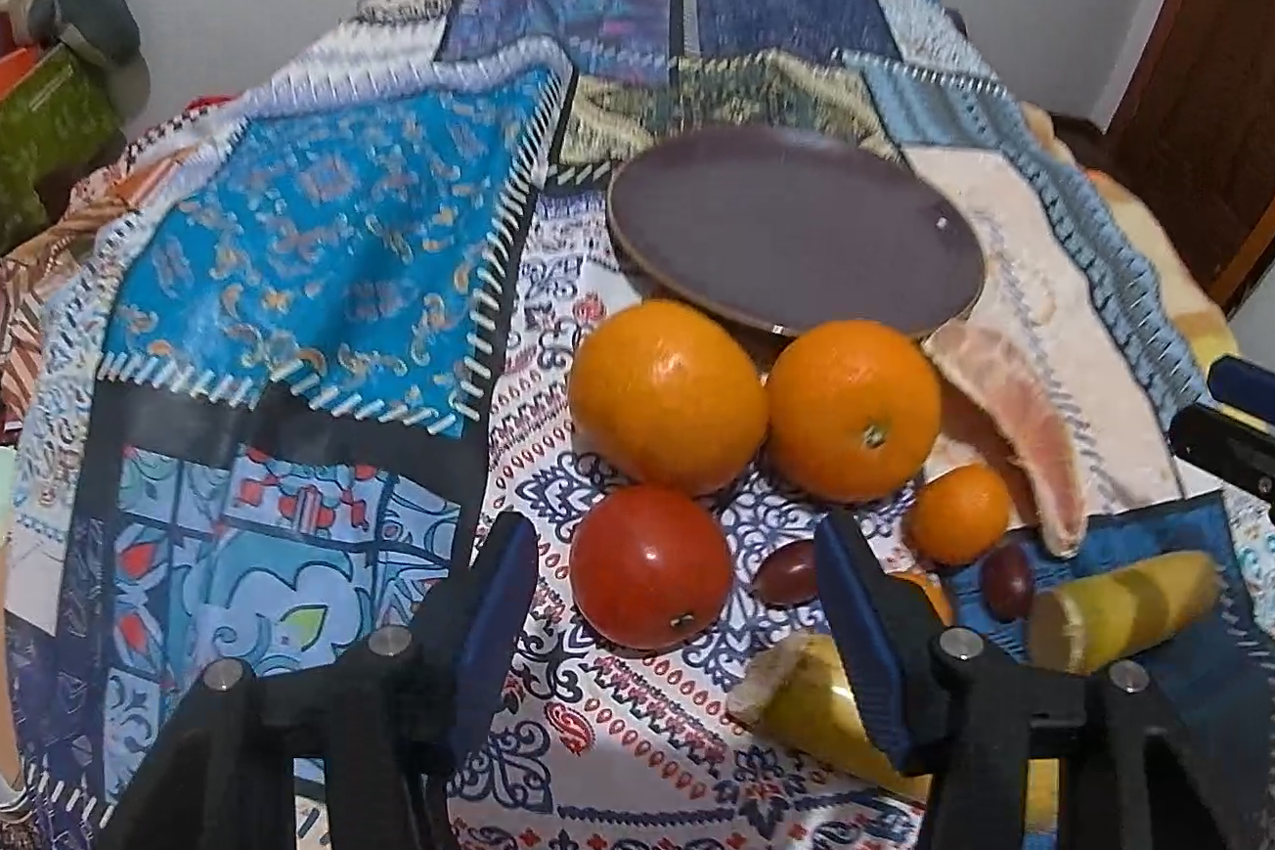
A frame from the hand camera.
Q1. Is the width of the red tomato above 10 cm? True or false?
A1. false

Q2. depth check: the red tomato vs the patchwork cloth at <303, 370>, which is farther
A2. the patchwork cloth

